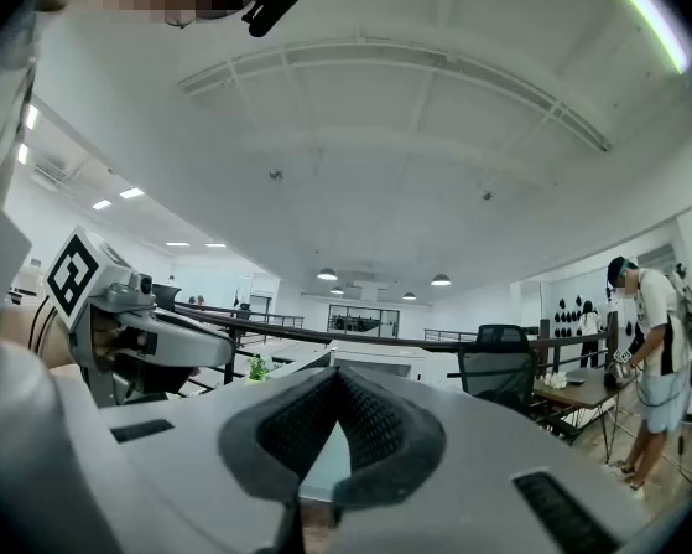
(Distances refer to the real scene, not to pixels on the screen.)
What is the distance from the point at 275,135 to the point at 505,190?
3.915 metres

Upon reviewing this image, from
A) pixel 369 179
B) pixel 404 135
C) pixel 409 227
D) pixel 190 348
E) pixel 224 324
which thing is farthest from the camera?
pixel 409 227

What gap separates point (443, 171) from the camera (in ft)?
8.429

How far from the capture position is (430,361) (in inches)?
22.73

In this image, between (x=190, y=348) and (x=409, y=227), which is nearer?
(x=190, y=348)

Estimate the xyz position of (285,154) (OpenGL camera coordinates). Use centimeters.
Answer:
(-91.9, 186.6, -246.4)

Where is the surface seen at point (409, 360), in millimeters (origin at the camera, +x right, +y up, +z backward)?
(215, -282, -591)

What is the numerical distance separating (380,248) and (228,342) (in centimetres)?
514.5

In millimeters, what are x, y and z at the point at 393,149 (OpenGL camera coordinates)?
(684, 1835, -2344)

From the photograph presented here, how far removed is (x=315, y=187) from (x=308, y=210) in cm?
64.7

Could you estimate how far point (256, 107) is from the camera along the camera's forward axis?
5.584ft

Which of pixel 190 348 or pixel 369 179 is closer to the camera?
pixel 190 348

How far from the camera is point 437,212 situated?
3533 millimetres

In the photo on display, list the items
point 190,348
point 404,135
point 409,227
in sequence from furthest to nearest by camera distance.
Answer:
point 409,227 > point 404,135 > point 190,348

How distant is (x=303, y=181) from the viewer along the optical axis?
3.015 m

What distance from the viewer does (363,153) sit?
8.064ft

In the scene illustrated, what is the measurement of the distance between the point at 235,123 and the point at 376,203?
2751 mm

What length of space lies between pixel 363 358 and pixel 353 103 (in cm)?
260.1

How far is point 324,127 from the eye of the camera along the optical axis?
206.7cm

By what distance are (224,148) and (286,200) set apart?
1553mm

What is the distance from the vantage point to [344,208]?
12.195ft

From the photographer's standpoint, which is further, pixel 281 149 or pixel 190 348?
pixel 281 149

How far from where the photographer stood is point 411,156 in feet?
7.928
